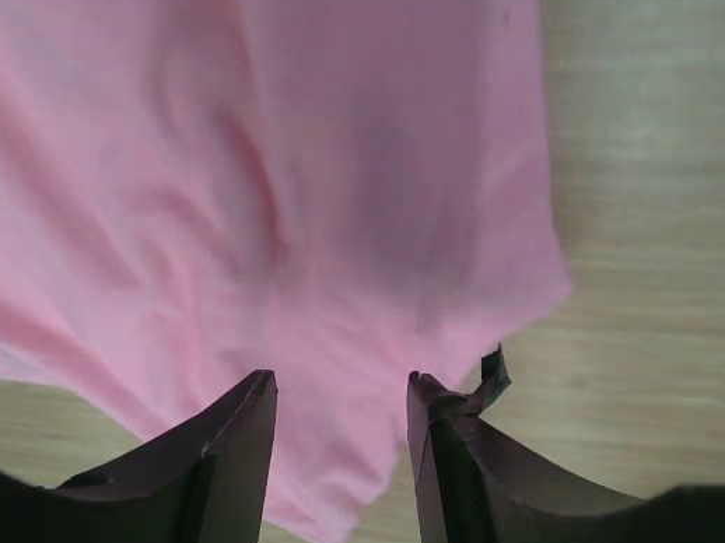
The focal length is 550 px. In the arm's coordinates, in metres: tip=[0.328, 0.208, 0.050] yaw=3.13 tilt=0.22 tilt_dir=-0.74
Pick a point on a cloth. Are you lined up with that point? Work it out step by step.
Cloth: at (174, 188)
Where the gripper would land: (355, 317)
Offset right in the picture ≈ -0.050 m
Offset up in the picture ≈ 0.039 m
Picture right, in the arm's axes = (cos(yaw), sin(yaw)) = (cos(3.13), sin(3.13)) = (-1.000, 0.012)
Picture up, in the arm's axes = (-sin(yaw), cos(yaw)) = (-0.012, -1.000)
Move = offset right × picture right + offset up × picture up = -0.050 × (-1.000, 0.012) + 0.039 × (-0.012, -1.000) = (0.050, -0.040) m
New position = tip + move = (0.328, 0.208) + (0.050, -0.040) = (0.378, 0.168) m
Distance to move = √(0.050² + (-0.040)²) = 0.064 m
Lined up (within 0.02 m)? 0.064 ≥ 0.02, so no
